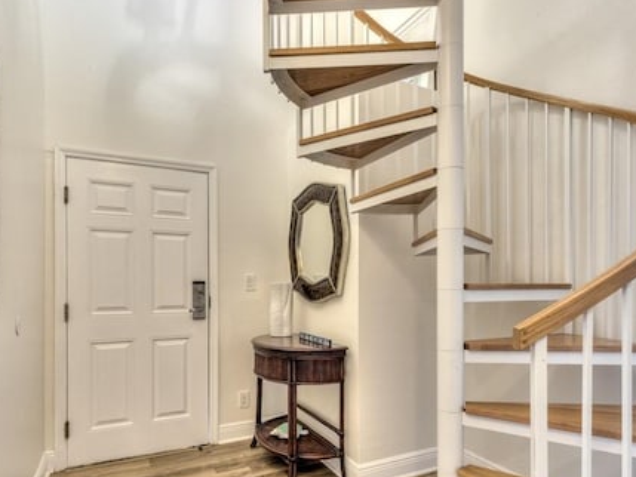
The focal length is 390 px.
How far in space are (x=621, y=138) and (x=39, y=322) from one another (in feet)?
10.1

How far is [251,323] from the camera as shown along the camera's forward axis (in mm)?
2897

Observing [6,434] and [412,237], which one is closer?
[6,434]

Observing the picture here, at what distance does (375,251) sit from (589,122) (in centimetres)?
115

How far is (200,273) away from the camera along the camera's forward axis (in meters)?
2.74

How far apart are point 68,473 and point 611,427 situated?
274 centimetres

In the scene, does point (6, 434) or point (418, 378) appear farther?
point (418, 378)

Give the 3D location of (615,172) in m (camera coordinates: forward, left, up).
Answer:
(1.90, -1.30, 0.28)

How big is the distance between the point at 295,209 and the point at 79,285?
157 centimetres

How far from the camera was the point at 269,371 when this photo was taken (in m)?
2.36

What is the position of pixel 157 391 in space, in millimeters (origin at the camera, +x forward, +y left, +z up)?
(2514, 1114, -1064)

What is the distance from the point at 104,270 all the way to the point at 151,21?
179 cm

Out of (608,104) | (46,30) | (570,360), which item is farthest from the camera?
(46,30)

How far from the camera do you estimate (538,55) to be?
2.30 meters

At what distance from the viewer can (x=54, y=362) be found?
2.22m

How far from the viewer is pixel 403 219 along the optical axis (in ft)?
8.19

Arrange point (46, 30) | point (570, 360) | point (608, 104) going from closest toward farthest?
1. point (570, 360)
2. point (608, 104)
3. point (46, 30)

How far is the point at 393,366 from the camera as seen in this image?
238 centimetres

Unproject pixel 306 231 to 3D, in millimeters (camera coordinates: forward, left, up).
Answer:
(2791, 103, 38)

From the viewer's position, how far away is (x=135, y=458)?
2.38m

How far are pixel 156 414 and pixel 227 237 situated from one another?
1337mm

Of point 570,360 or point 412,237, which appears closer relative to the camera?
point 570,360

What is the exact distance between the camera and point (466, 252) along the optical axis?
219 centimetres
